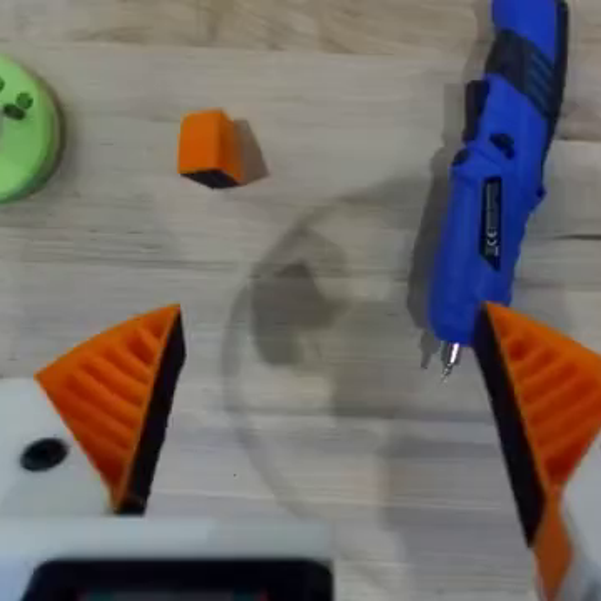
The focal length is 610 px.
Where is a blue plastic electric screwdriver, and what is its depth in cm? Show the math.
Pixel: (496, 159)
Edge pixels: (450, 176), (541, 195)
Size in the image = √((541 − 450)² + (195 − 176)²) = 93 px
True size ≈ 5.2 cm
Distance = focal length × true size ÷ size in the image = 610 × 5.2 ÷ 93 = 34.1 cm
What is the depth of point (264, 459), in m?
0.394
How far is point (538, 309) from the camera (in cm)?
38.3
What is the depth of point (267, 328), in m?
0.387
